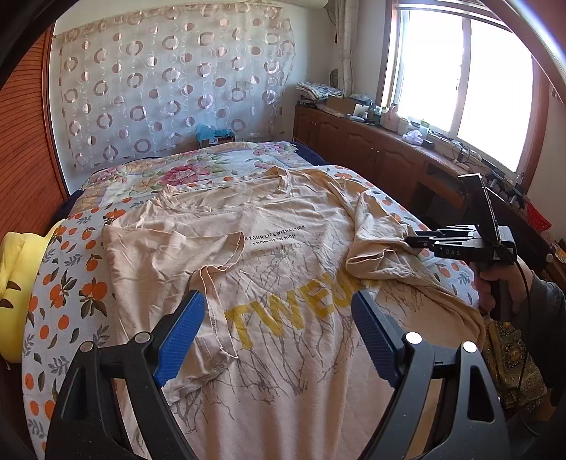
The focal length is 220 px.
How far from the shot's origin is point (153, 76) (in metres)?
1.21

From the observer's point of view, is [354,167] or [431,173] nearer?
[431,173]

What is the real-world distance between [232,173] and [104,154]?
142.2 centimetres

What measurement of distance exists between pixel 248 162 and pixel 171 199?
906 mm

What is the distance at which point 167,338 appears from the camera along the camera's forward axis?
2.75 inches

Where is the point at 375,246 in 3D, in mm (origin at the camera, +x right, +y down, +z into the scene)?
(126, 11, 263)

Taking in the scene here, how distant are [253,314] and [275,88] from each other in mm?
2139

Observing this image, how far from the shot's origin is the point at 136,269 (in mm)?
209

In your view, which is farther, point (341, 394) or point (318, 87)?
point (318, 87)

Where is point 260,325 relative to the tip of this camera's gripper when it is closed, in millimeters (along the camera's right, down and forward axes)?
(-16, 46, 60)

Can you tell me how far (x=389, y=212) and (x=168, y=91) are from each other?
6.313 ft

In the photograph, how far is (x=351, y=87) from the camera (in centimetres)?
165.4

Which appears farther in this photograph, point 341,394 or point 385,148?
point 385,148

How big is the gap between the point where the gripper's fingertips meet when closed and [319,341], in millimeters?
86

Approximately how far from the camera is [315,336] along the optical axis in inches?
7.21

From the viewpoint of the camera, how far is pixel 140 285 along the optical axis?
193 millimetres

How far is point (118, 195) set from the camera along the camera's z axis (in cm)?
78.8

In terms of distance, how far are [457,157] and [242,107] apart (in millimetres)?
1843

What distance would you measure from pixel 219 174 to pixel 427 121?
1.58 metres

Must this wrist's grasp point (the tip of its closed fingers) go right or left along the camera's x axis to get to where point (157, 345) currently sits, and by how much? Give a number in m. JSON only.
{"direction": "left", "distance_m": 0.044}

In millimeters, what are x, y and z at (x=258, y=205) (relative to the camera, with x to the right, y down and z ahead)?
(-30, -49, 333)

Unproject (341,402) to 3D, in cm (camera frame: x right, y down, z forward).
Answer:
(5.1, 13.3, 13.3)

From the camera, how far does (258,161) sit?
1.18 m

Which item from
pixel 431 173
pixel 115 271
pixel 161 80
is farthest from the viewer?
pixel 161 80

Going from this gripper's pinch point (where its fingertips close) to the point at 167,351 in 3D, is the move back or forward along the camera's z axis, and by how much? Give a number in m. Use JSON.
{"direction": "back", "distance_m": 0.065}

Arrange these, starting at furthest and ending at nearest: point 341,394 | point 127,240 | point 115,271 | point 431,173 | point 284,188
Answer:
point 431,173 > point 284,188 > point 127,240 > point 115,271 > point 341,394

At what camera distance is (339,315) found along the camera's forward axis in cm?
20.2
